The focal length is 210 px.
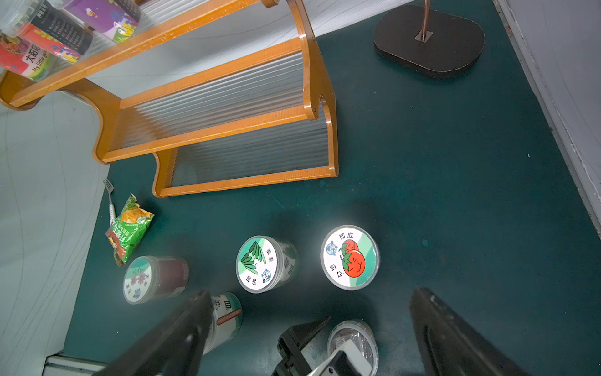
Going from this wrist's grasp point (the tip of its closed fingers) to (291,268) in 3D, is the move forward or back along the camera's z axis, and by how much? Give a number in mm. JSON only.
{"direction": "forward", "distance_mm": 286}

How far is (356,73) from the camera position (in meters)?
0.49

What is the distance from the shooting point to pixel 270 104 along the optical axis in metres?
0.35

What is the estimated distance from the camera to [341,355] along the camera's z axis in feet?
0.67

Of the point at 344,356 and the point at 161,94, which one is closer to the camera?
the point at 344,356

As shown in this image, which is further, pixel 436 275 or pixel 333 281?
pixel 436 275

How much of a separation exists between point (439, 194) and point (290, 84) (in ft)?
1.02

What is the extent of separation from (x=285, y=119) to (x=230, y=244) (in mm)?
306

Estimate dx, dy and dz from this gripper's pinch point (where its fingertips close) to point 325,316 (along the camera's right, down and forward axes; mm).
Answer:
(31, 169, 277)

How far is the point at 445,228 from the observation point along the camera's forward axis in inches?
13.70

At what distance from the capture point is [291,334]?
258mm

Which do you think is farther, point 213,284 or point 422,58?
point 213,284

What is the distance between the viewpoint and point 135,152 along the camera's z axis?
427mm

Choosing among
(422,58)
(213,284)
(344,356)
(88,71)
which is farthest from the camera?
(213,284)

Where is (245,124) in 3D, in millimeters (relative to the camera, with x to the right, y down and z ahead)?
(-103, -90, 350)

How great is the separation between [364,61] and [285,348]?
53.7 cm

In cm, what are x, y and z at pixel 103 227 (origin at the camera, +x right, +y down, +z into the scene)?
(-63.2, 12.8, 65.1)

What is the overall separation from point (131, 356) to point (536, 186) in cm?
48.4

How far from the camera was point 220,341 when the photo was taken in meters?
0.37

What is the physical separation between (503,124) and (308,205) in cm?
37.0

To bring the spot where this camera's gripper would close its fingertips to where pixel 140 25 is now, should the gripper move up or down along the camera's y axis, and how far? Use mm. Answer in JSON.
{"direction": "up", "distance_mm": 240}

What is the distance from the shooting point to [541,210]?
31.4 cm

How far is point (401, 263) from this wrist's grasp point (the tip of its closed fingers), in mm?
313

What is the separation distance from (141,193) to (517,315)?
0.88m

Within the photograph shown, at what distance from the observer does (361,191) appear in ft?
1.35

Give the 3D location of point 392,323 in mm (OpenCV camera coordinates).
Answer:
(135, 210, 336)

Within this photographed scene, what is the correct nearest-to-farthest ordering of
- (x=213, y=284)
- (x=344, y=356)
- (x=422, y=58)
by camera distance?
(x=344, y=356) → (x=422, y=58) → (x=213, y=284)
